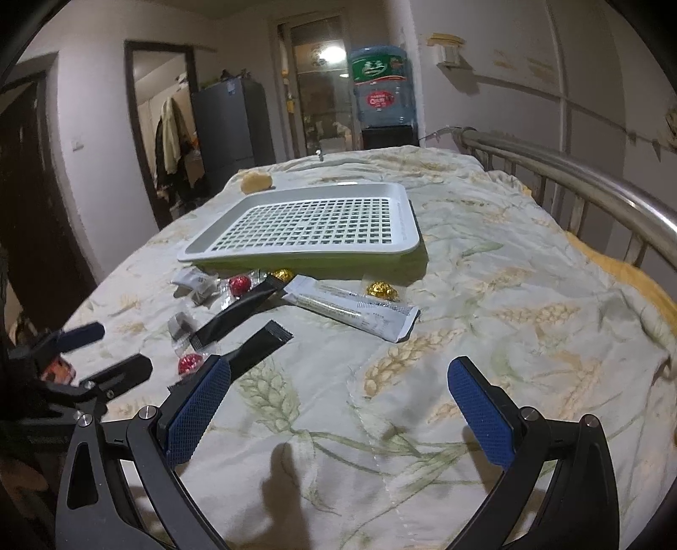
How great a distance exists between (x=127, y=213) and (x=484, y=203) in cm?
185.5

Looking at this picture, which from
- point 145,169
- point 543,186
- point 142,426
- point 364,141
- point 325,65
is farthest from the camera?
point 325,65

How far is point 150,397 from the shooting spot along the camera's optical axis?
0.532 ft

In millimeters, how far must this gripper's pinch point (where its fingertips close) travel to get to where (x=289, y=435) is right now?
64

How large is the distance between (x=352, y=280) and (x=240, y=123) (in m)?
2.140

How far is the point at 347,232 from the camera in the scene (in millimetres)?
346

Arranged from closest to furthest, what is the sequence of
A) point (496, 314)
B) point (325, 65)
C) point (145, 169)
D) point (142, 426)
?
point (142, 426) < point (496, 314) < point (145, 169) < point (325, 65)

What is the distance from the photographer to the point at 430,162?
24.64 inches

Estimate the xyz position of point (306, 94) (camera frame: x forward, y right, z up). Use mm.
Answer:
(2289, -321, 2044)

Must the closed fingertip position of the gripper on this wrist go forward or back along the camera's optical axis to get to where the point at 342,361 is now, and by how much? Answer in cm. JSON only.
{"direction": "forward", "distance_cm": 5.8}

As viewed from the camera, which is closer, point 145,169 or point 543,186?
point 543,186

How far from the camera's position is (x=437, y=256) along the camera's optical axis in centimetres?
28.8

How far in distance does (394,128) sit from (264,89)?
1872mm

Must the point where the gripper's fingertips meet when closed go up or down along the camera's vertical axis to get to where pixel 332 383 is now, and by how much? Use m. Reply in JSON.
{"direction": "down", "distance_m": 0.033}

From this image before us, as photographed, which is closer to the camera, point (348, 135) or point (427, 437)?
point (427, 437)

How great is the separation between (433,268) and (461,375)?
0.628ft

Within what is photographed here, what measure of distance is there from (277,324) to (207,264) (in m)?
0.148

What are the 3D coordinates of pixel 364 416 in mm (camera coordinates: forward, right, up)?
(140, 17, -80)

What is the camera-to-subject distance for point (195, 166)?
291.0 cm

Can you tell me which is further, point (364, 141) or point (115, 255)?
point (115, 255)

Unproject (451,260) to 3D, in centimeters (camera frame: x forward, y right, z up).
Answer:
(27.6, 13.2, 2.5)

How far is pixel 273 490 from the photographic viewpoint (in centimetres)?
10.6

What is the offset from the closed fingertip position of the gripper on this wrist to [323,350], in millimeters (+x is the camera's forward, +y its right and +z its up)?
(70, -11, -17)

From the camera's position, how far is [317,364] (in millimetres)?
188

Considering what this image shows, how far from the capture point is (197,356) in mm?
186

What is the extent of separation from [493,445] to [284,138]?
9.217 ft

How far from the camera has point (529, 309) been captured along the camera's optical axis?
188 mm
